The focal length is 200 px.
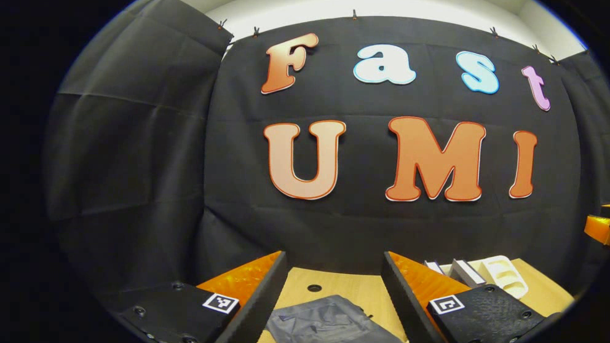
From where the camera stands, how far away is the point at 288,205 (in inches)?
29.23

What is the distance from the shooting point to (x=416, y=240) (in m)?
0.578

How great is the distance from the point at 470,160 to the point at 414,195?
24.2cm

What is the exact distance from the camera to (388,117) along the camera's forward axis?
0.586m

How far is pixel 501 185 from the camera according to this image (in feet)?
1.379

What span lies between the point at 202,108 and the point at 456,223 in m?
1.201

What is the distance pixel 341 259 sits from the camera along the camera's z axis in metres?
0.693

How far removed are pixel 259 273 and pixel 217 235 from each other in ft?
2.840

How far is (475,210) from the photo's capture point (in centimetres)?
47.8

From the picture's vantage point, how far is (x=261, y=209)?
0.781 m

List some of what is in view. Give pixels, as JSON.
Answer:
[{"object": "books", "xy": [454, 272]}, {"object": "grey schoolbag", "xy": [337, 340]}, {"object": "bookshelf", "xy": [497, 273]}]

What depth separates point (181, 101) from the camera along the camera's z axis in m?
0.695

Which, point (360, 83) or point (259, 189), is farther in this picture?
point (259, 189)

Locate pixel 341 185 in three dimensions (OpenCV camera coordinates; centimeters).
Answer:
(12.5, 5.7, 66.5)

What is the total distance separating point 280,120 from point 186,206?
58.1 cm

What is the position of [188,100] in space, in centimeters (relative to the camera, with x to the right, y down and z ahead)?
(-54.4, -36.0, 73.0)

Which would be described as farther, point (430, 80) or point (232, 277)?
point (430, 80)

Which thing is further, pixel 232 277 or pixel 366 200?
pixel 366 200
